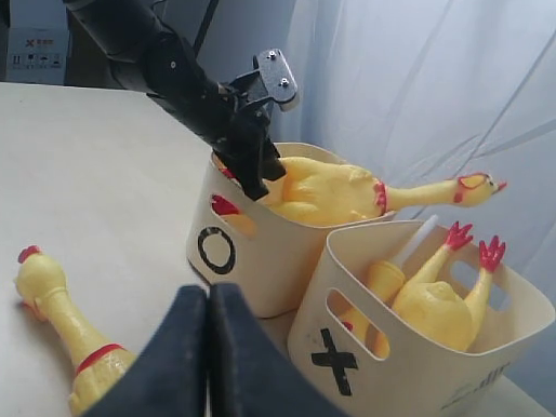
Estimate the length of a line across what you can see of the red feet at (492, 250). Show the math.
True span ≈ 4.3 cm
Edge pixels: (492, 238), (492, 272)
Span in the image = 272 − 238 = 34 px
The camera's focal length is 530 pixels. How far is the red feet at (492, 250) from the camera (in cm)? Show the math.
Depth = focal length × true span / span in the image = 530 × 4.3 / 34 = 67.0 cm
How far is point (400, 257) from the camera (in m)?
0.650
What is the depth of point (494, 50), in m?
0.800
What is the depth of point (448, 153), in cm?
87.1
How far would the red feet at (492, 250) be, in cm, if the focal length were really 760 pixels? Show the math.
Depth = focal length × true span / span in the image = 760 × 4.3 / 34 = 96.1 cm
